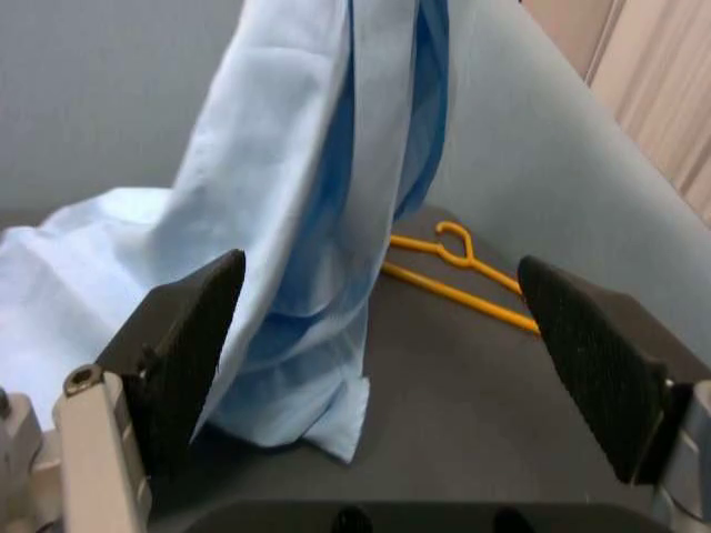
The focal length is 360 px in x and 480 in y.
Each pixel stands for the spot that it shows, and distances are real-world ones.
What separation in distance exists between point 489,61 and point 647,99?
1.693 ft

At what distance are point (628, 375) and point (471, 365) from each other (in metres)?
0.329

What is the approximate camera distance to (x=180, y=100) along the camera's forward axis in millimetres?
536

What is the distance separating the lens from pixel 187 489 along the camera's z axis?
24.4cm

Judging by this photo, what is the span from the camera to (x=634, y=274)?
47.0cm

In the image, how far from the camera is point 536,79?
587mm

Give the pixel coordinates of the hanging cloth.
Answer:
[322,200]

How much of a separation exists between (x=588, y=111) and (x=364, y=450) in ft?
1.640

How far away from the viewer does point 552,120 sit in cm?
56.3

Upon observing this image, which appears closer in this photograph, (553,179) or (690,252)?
(690,252)

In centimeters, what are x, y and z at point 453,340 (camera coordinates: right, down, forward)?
(11.8, 6.3, 42.3)

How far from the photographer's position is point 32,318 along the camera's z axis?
0.794 ft

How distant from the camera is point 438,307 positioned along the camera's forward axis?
0.459 m

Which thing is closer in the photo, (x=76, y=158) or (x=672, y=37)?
(x=76, y=158)

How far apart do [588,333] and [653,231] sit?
0.477 metres

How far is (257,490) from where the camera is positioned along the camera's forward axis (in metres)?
0.255

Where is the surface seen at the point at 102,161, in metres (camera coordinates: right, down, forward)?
(-0.360, -0.115, 0.519)

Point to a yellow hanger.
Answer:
[468, 262]

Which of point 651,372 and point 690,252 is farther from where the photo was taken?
point 690,252
